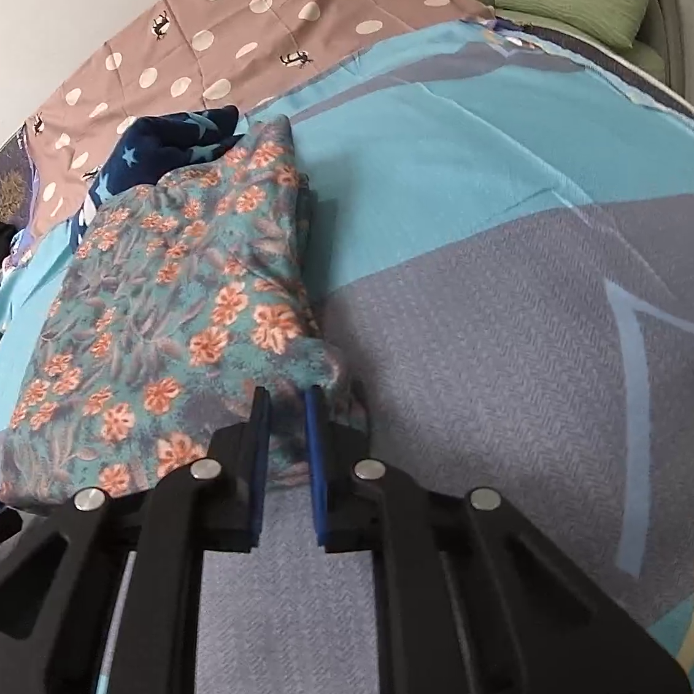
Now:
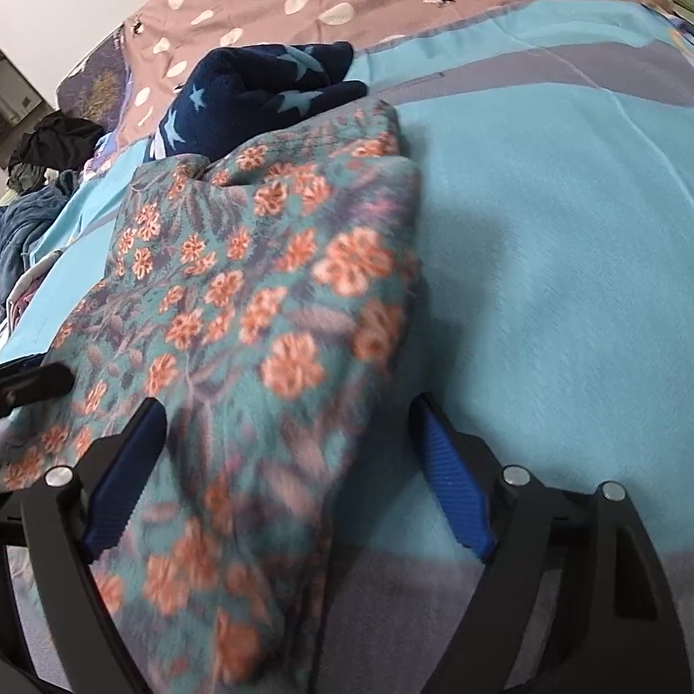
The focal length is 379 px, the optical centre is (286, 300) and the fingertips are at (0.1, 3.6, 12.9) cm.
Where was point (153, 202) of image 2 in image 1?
[119, 209]
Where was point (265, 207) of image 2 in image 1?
[207, 182]
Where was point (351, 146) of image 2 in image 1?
[254, 155]
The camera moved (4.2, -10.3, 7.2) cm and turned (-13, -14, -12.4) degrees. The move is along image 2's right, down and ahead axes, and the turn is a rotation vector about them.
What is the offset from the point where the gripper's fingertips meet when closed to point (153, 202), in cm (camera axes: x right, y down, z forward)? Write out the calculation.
Same point in image 1: (119, 209)
Lens distortion: large, but it mostly cancels out here
Without the rotation = (119, 209) rotated by (13, 14, 12.4) degrees = (243, 96)
Parallax in y = 96 - 202 = -106 px
Pixels from centre = 96 - 300 = -204 px
Depth = (focal length * move down - pixels from centre * move ahead) / parallax = (379 * (-10.3) - (-204) * 7.2) / (-106) = (-3903.7 - (-1468.8)) / (-106) = -2434.9 / (-106) = 23.0 cm
Right of the camera ≈ -8.6 cm
Down from the camera ≈ -6.4 cm
Offset = (right, down, depth) - fingertips = (-8.6, -6.4, 23.0) - (0.1, 3.6, 12.9) = (-8.7, -10.0, 10.1) cm
Between the fingers? no
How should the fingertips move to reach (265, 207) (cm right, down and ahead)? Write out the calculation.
Same point in image 1: (207, 182)
Lens distortion: small
Without the rotation = (207, 182) rotated by (13, 14, 12.4) degrees = (337, 75)
Parallax in y = 75 - 207 = -132 px
Pixels from centre = 75 - 300 = -225 px
Depth = (focal length * move down - pixels from centre * move ahead) / parallax = (379 * (-10.3) - (-225) * 7.2) / (-132) = (-3903.7 - (-1620)) / (-132) = -2283.7 / (-132) = 17.3 cm
Right of the camera = (x - centre x) * depth / focal length = (265 - 286) * 17.3 / 379 = -1.0 cm
Down from the camera = (y - centre y) * depth / focal length = (207 - 300) * 17.3 / 379 = -4.2 cm
Offset = (right, down, depth) - fingertips = (-1.0, -4.2, 17.3) - (0.1, 3.6, 12.9) = (-1.1, -7.8, 4.4) cm
Between the fingers? no
